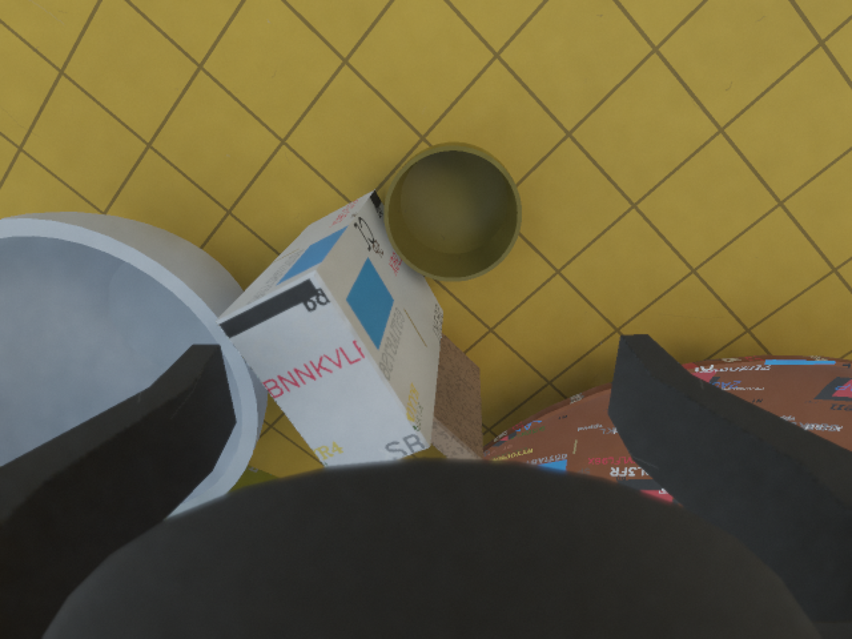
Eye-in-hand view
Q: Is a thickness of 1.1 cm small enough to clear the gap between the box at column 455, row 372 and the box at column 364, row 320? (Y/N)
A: N.
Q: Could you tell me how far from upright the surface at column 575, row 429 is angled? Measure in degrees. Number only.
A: 65
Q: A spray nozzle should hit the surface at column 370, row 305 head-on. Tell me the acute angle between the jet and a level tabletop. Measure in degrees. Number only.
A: 0
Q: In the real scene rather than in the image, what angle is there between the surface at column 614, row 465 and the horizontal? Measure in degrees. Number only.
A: 0
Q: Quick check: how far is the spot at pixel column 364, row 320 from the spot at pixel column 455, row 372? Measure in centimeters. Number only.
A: 7.2
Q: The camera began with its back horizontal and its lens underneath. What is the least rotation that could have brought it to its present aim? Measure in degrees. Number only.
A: 26
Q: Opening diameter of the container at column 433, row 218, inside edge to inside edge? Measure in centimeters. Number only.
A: 4.0
